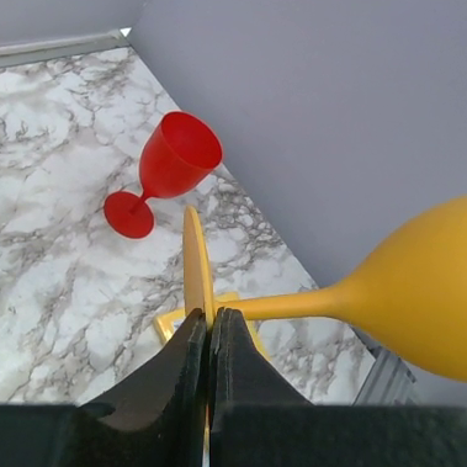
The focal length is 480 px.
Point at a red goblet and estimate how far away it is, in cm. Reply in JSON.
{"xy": [171, 175], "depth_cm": 55.4}
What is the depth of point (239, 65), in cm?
80.1
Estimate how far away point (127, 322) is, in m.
0.590
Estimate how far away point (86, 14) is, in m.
0.745
